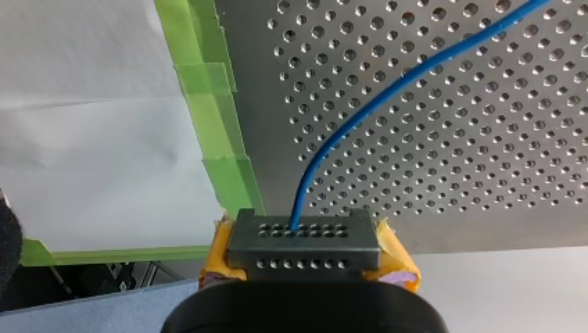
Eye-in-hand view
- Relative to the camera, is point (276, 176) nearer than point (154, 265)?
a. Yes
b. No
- a. Yes
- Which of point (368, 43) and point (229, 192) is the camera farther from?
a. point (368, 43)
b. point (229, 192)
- b. point (229, 192)
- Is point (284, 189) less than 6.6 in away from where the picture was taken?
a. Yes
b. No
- b. No
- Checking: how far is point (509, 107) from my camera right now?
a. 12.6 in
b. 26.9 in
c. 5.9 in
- a. 12.6 in
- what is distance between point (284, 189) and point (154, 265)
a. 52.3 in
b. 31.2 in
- b. 31.2 in
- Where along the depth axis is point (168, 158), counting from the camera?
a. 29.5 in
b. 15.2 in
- b. 15.2 in
